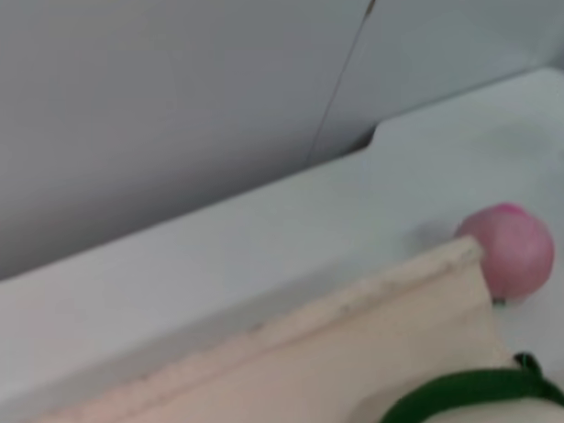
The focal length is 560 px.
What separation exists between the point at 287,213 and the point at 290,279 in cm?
5.5

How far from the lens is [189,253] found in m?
0.357

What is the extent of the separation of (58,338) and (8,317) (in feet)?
0.099

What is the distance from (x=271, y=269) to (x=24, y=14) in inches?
7.83

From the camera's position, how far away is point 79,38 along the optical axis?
28.3cm

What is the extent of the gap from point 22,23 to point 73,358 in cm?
17.1

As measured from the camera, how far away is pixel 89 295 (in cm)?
32.6

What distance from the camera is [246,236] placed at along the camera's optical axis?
0.374 metres

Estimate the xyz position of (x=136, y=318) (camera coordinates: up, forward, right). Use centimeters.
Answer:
(-6.2, 32.2, -8.4)

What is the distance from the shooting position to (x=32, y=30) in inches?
10.51

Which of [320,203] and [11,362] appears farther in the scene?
[320,203]

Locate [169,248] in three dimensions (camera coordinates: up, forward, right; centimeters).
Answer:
(-2.4, 35.7, -7.2)

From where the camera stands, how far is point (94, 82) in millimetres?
305

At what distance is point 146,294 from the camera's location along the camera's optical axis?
33.3 cm

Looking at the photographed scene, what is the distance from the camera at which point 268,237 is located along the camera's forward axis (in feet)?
1.237

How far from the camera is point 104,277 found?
336 mm

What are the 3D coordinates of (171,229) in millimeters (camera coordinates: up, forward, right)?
(-12, 367, -72)

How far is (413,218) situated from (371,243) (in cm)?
4.4

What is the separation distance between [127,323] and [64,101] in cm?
12.8
